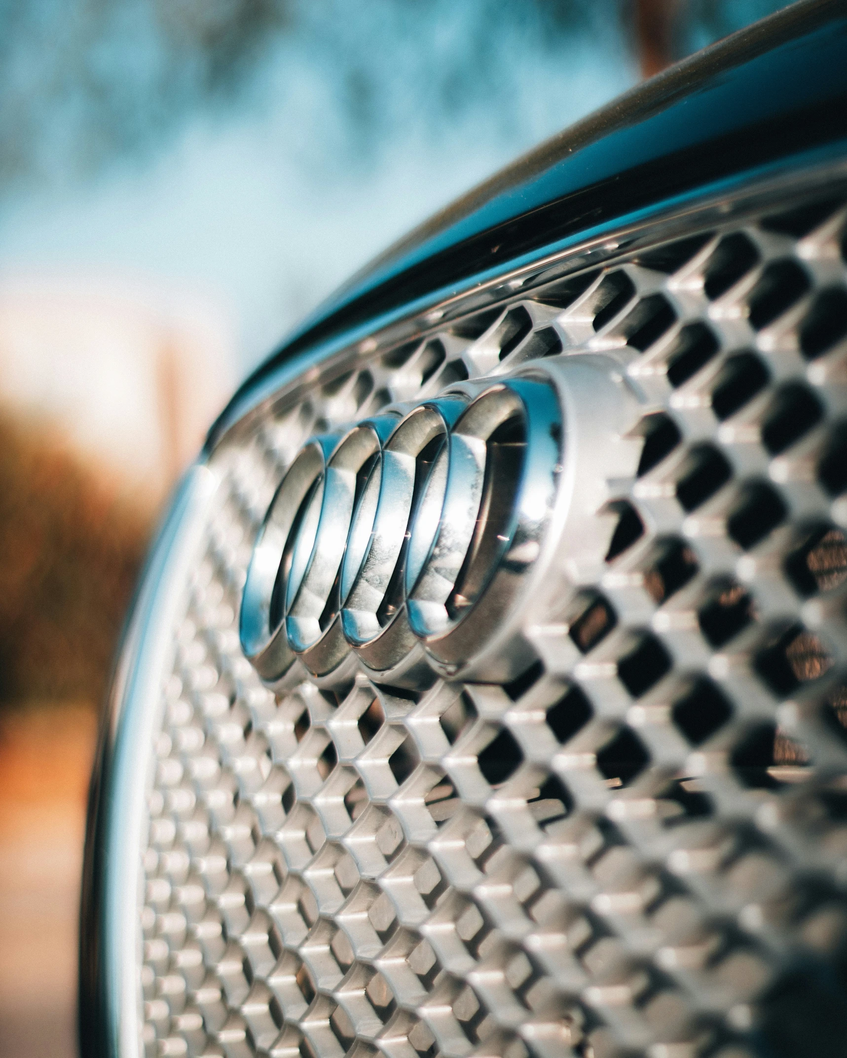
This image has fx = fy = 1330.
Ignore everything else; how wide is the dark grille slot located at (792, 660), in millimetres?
23 millimetres
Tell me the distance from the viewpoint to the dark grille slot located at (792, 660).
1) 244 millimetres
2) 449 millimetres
2
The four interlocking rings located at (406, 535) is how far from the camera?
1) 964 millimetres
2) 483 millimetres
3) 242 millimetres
2
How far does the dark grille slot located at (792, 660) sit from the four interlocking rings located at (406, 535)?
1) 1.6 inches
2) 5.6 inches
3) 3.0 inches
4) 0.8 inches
2
